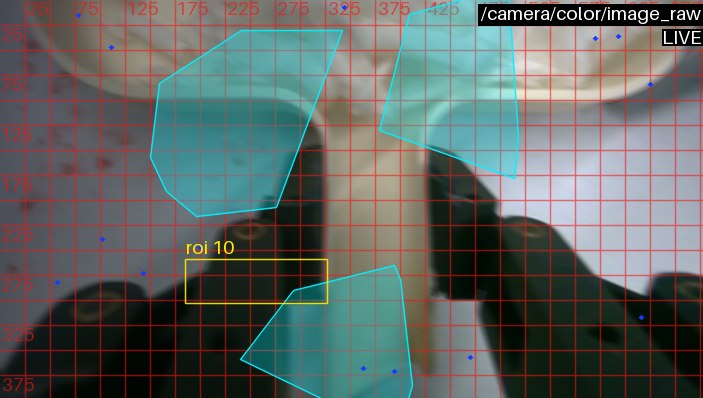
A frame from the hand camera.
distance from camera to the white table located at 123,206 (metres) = 0.107
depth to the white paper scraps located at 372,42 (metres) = 0.084
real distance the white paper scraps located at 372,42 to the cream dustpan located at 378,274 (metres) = 0.057
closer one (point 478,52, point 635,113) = point 478,52
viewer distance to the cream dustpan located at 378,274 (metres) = 0.094
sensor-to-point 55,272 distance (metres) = 0.106
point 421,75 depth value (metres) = 0.090
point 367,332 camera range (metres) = 0.094
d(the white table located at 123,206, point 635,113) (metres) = 0.164
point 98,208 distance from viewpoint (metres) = 0.107
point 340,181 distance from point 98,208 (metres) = 0.074
